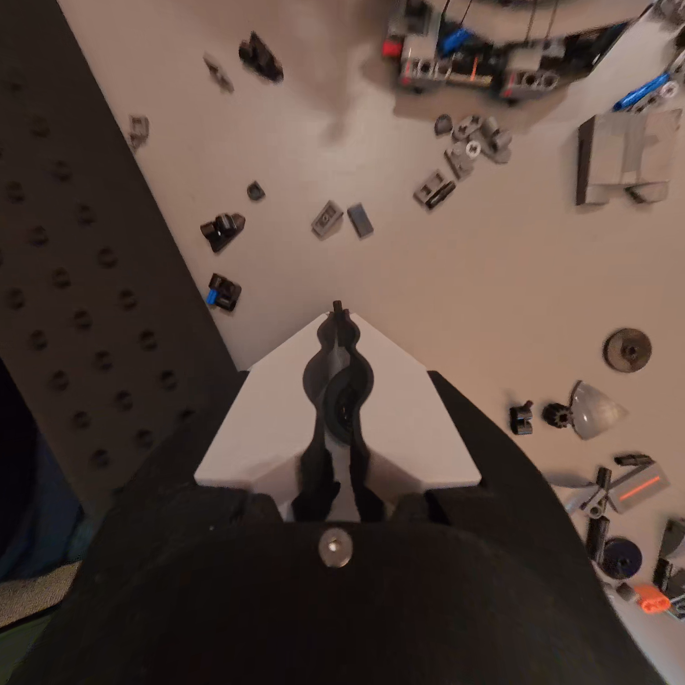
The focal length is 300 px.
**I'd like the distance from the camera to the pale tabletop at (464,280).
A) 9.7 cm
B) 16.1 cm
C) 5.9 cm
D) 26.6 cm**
B)

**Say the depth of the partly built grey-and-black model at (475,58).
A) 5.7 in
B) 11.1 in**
A)

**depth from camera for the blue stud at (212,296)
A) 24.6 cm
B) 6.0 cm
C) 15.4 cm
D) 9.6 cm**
C)

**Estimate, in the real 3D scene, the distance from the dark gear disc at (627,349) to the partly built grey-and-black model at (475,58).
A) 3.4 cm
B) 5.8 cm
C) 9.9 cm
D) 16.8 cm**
D)

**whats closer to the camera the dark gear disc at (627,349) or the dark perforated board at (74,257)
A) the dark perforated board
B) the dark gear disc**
A)

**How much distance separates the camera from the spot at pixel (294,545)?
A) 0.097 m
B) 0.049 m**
B)

